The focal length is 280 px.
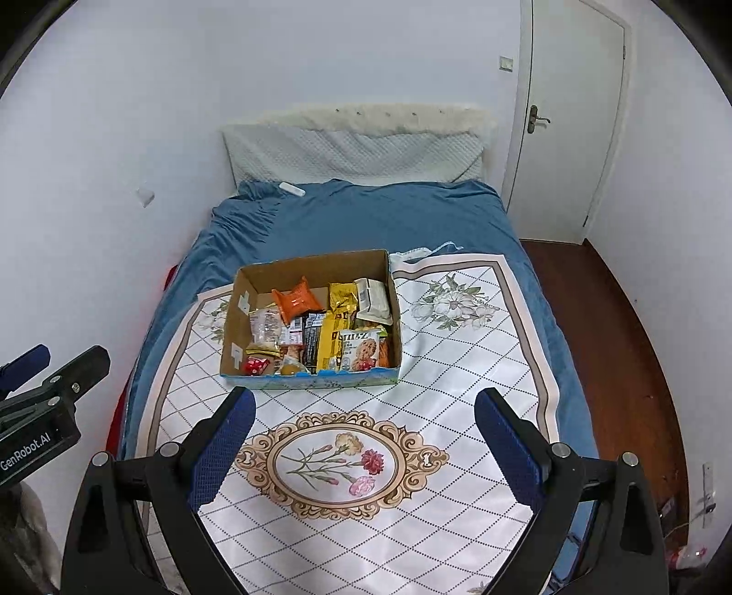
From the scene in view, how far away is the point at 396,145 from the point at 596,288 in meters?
1.615

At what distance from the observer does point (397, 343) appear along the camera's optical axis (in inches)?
20.11

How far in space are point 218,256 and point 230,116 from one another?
903mm

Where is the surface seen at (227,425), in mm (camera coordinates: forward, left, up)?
(86, 50, -44)

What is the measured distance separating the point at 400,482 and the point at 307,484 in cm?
16.6

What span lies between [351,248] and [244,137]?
990 mm

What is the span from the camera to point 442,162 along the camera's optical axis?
54.95 inches

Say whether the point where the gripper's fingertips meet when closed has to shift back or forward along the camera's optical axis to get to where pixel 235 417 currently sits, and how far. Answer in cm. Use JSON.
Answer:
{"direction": "back", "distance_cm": 3.6}

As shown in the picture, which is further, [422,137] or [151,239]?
[422,137]

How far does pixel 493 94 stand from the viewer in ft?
3.649

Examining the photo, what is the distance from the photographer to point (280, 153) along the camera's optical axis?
4.602 ft

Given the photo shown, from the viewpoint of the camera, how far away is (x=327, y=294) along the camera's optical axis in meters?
0.659

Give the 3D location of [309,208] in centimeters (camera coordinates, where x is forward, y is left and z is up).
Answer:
(135.1, 28.7, 47.8)

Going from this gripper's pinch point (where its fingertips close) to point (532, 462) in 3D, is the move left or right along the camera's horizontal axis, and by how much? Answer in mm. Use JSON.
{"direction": "right", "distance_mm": 49}

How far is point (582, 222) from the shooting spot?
1.632m

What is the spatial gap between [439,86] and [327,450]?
5.376ft

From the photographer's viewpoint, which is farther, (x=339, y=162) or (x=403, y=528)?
(x=339, y=162)

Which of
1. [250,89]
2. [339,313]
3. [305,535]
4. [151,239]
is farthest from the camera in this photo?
[250,89]

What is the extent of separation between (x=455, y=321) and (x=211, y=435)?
561 mm

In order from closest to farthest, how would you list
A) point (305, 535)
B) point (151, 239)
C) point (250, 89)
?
point (305, 535) < point (151, 239) < point (250, 89)

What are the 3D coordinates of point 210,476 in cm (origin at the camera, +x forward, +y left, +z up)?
(6.9, 5.1, -5.6)

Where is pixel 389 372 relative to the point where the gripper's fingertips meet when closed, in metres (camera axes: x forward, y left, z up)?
(0.340, -0.038, -0.080)

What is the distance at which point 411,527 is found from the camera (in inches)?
14.24

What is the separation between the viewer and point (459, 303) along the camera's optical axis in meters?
0.603

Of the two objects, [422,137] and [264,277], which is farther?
[422,137]

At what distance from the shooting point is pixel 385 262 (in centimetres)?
60.1

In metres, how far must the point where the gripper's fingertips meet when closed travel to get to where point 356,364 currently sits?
0.385
